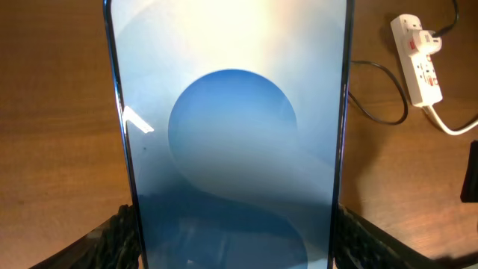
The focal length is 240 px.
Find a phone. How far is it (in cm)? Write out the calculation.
Position in the image: (231, 66)
Edges: (122, 134), (343, 134)
Size in pixels = 343 − 122 = 221 px
Physical size ≈ 8.1 cm
Distance = focal length × physical size / size in pixels = 240 × 8.1 / 221 = 8.8 cm
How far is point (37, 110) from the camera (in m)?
0.35
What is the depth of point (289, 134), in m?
0.09
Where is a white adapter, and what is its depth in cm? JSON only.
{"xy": [417, 44], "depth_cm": 48.1}
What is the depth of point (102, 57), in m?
0.38
